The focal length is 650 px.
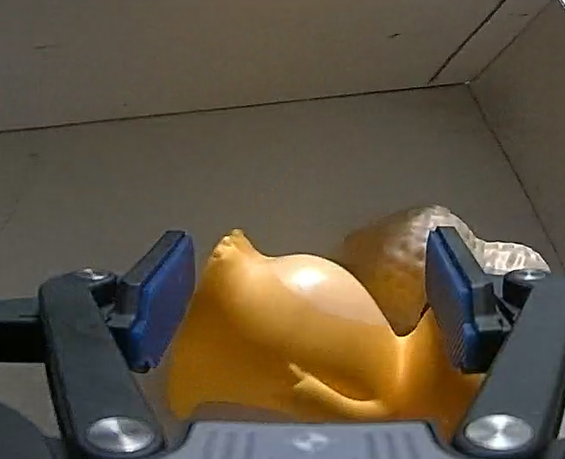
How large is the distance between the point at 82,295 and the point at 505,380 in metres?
0.07

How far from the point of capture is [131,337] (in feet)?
0.36

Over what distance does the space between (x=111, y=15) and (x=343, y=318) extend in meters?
0.10

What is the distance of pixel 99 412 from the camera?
0.07 meters

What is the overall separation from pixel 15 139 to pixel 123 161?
0.04 metres

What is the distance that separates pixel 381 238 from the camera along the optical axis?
0.21 m

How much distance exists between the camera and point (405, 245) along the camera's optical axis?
20.2 cm

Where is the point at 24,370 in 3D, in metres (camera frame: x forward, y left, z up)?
(0.172, 0.073, -0.043)

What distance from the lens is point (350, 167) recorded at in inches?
9.70

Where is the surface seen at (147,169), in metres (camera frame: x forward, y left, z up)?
(0.212, 0.045, 0.019)

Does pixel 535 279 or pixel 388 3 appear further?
pixel 388 3

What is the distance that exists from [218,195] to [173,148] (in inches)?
0.88

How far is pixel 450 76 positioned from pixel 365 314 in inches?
6.26

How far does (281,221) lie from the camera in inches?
8.88

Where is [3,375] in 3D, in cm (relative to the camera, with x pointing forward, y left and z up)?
(16.9, 7.8, -4.4)

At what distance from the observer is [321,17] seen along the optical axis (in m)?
0.20

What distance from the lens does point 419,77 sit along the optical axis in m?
0.27

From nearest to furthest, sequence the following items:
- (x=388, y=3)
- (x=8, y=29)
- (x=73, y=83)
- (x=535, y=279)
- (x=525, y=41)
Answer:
(x=535, y=279) → (x=8, y=29) → (x=73, y=83) → (x=388, y=3) → (x=525, y=41)

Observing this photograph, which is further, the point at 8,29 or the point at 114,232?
the point at 114,232

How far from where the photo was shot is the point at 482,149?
0.28 m

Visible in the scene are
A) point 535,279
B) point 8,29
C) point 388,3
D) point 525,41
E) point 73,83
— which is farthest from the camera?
point 525,41

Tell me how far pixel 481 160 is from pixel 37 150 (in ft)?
0.60
